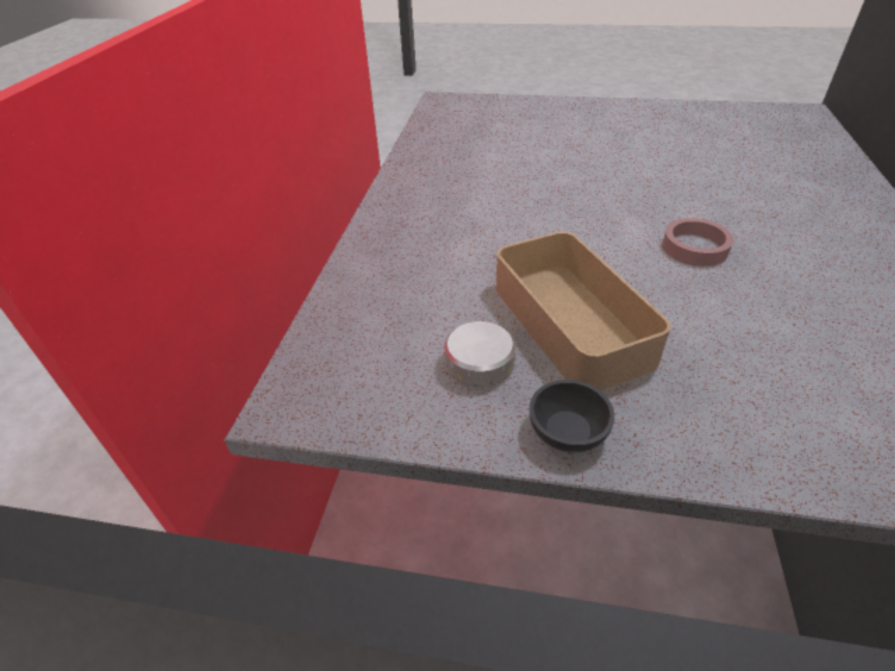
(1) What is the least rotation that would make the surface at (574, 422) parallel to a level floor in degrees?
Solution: 0
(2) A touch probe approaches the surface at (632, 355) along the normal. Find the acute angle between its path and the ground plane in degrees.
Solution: 0
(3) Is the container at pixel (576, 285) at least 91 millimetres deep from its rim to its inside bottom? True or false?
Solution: False
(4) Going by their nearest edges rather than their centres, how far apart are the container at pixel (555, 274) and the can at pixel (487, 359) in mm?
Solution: 39
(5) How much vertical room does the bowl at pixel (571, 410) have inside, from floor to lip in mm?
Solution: 30
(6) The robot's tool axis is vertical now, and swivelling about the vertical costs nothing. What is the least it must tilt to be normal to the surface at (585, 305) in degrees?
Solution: 0
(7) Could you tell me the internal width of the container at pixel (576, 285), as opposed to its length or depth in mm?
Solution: 113
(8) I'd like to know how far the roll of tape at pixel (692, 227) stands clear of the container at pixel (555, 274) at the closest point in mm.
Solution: 153
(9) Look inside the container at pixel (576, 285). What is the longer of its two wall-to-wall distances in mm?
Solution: 227
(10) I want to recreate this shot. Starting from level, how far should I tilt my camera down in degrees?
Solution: 43
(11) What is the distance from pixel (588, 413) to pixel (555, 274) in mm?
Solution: 259
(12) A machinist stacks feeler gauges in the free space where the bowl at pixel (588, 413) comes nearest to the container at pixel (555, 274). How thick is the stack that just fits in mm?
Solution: 14
